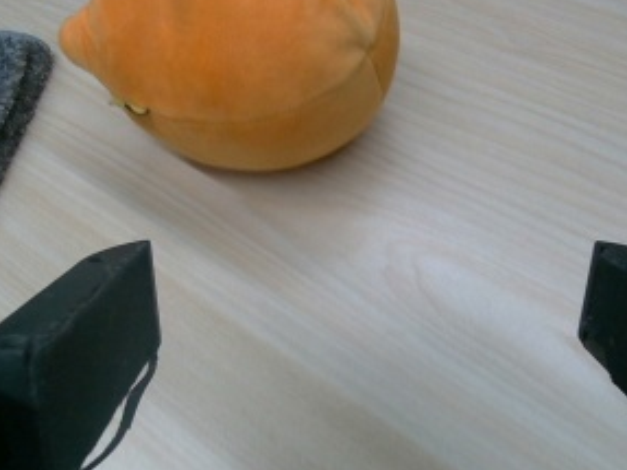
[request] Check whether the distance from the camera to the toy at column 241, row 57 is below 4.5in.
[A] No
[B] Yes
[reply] A
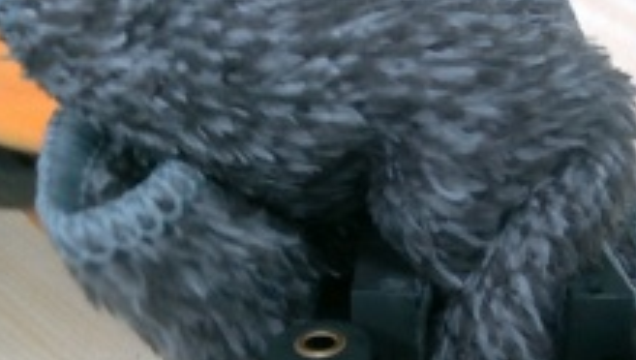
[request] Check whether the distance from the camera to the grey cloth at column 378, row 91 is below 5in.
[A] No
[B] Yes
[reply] B
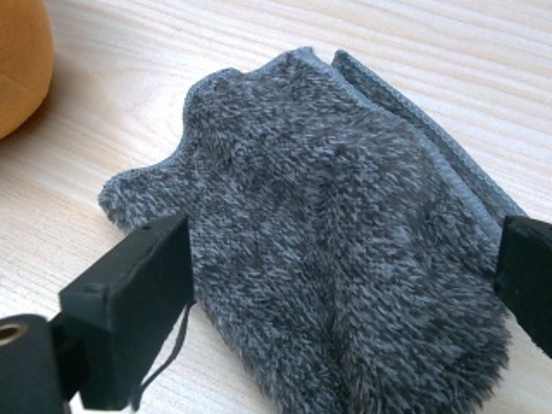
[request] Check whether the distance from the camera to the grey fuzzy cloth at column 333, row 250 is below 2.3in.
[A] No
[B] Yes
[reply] A
